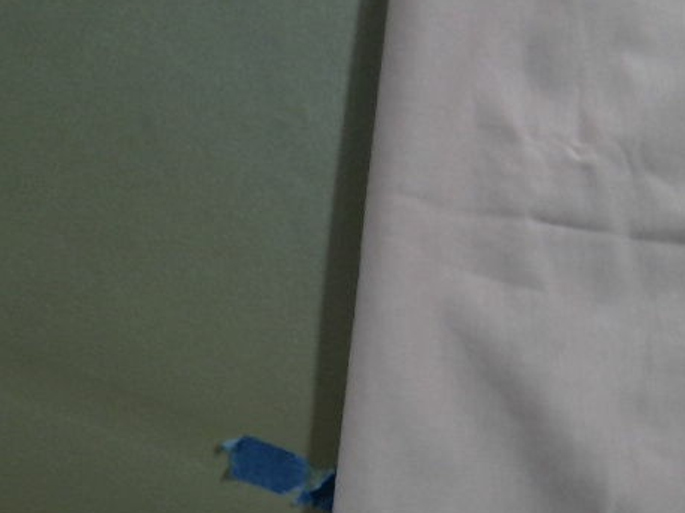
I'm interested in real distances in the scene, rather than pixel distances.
How far would I have to move to get from the spot at [50, 2] to the spot at [670, 106] in a straight line? Round it. ~16 cm
Does the spot at [459, 240] fall at a range of less than 41 cm from the camera? Yes
What's the distance from my viewpoint to the spot at [93, 316]? Round it. ~15 cm
